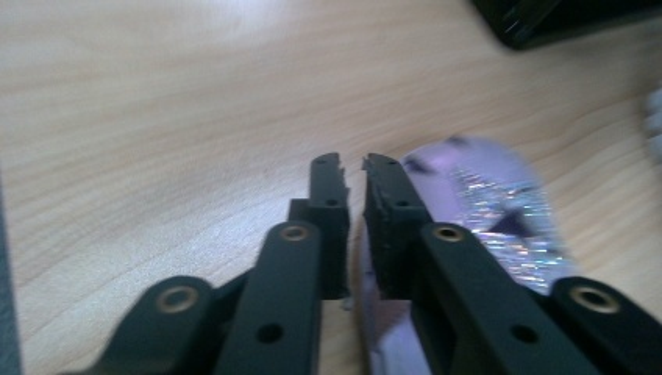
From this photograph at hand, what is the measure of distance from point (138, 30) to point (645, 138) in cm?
29.0

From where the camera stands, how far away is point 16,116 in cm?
13.2

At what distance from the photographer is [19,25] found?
0.481ft

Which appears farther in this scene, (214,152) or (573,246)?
(573,246)

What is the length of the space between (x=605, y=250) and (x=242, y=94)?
193mm

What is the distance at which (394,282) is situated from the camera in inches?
3.33

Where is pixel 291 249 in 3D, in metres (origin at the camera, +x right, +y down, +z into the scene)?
(-0.008, 0.013, 0.071)

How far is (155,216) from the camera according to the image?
12.9cm

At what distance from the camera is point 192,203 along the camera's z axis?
0.134m

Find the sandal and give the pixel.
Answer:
(498,211)

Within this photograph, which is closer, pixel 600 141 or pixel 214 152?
pixel 214 152

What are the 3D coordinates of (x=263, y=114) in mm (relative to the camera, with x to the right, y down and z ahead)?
(-30, -33, 155)

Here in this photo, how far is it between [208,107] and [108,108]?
4.0cm

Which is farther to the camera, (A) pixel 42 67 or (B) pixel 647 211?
(B) pixel 647 211

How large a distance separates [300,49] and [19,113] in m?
0.123

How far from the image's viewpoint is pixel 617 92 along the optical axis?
215 millimetres

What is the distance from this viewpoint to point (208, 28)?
16.7cm

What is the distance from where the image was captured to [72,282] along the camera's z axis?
116 millimetres
